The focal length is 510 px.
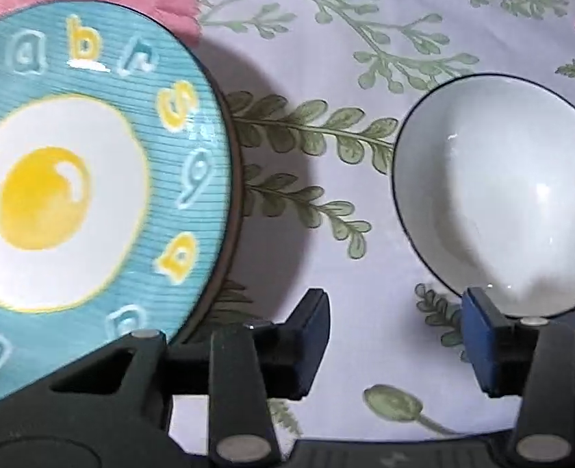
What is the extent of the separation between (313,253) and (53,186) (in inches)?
5.40

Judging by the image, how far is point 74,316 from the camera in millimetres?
221

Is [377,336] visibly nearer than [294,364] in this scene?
No

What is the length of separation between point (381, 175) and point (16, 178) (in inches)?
7.72

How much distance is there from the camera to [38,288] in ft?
0.737

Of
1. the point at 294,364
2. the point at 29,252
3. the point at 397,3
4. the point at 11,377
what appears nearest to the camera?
the point at 294,364

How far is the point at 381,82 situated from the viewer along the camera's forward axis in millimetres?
288

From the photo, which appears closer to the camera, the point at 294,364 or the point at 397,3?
the point at 294,364

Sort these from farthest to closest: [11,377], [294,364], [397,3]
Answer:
[397,3] → [11,377] → [294,364]

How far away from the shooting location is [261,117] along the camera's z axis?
27.8cm

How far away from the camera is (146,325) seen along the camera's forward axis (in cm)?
21.0

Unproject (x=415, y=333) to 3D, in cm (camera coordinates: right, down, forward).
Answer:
(6.3, 5.1, 25.0)

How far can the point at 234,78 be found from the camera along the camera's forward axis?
28.4cm

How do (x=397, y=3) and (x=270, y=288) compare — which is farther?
(x=397, y=3)

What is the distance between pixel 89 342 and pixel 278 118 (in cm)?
15.4

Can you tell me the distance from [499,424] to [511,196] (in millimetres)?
122

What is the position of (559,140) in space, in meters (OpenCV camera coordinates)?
(0.135, -0.046, 0.228)

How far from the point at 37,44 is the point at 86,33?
0.032 metres

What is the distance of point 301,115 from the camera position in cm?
27.9

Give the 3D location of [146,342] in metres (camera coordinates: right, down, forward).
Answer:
(-0.029, 0.022, 0.100)

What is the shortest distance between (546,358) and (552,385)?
0.011 m

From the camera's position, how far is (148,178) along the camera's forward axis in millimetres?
241

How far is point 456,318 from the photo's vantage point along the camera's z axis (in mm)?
253
